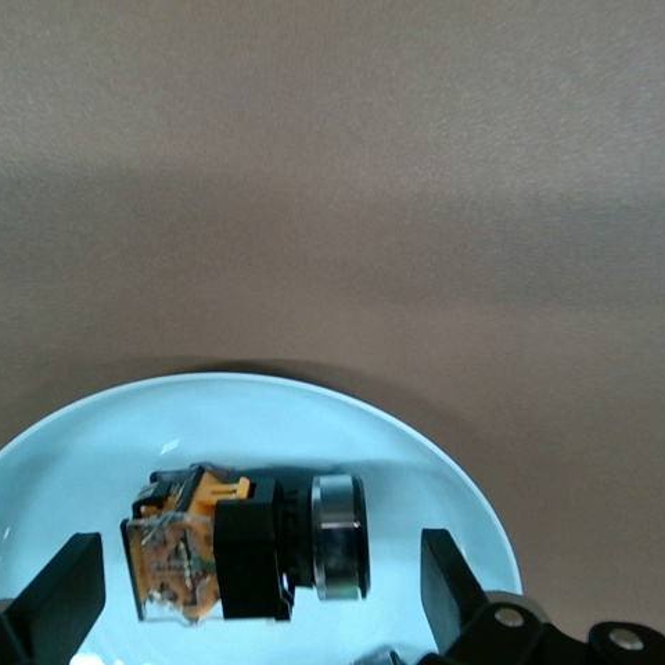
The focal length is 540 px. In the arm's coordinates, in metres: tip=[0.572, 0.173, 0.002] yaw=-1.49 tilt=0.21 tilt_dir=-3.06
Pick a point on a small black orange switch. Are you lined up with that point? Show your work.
Small black orange switch: at (245, 545)
Spot straight below the gripper: (265, 541)
Gap right in the picture: about -0.004 m
Gap up in the picture: about 0.011 m
Picture right, in the arm's axes = (cos(yaw), sin(yaw)) = (cos(-1.49), sin(-1.49)) = (0.081, -0.997)
Picture up, in the arm's axes = (-sin(yaw), cos(yaw)) = (0.997, 0.081)
Move = gap right * picture right + gap up * picture up = -0.004 * (0.081, -0.997) + 0.011 * (0.997, 0.081) = (0.011, 0.005) m
Goal = tip + move = (0.572, 0.173) + (0.011, 0.005) = (0.583, 0.178) m
Distance to move = sqrt(0.011^2 + 0.005^2) = 0.012 m
Lined up (within 0.02 m)? 0.012 < 0.02, so yes
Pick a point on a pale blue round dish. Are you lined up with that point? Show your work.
Pale blue round dish: at (4, 511)
Spot straight below the gripper: (265, 541)
Gap right in the picture: about -0.084 m
Gap up in the picture: about 0.006 m
Picture right, in the arm's axes = (cos(yaw), sin(yaw)) = (cos(-1.49), sin(-1.49)) = (0.081, -0.997)
Picture up, in the arm's axes = (-sin(yaw), cos(yaw)) = (0.997, 0.081)
Move = gap right * picture right + gap up * picture up = -0.084 * (0.081, -0.997) + 0.006 * (0.997, 0.081) = (-0.001, 0.084) m
Goal = tip + move = (0.572, 0.173) + (-0.001, 0.084) = (0.571, 0.257) m
Distance to move = sqrt((-0.001)^2 + 0.084^2) = 0.084 m
Lined up (within 0.02 m)? 0.084 >= 0.02, so no
